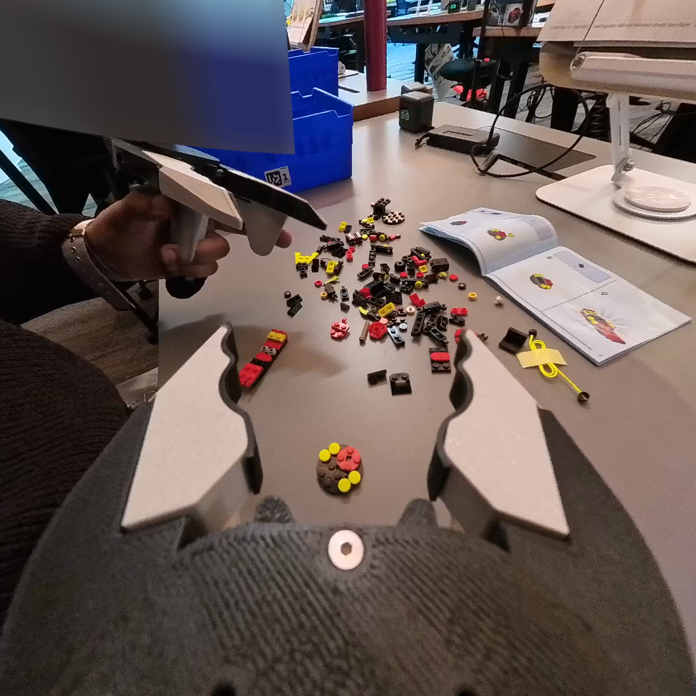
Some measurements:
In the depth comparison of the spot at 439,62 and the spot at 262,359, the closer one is the spot at 262,359.
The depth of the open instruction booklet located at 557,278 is 296 millimetres.
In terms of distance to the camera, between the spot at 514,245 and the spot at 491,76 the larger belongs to the spot at 491,76.
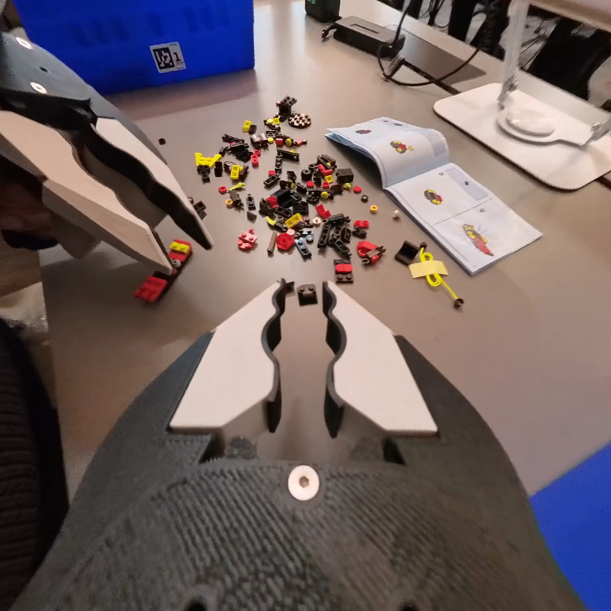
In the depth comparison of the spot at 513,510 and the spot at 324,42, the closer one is the spot at 513,510.
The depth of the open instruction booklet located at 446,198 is 285 millimetres.
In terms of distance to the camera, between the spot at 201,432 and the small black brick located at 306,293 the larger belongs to the small black brick located at 306,293.
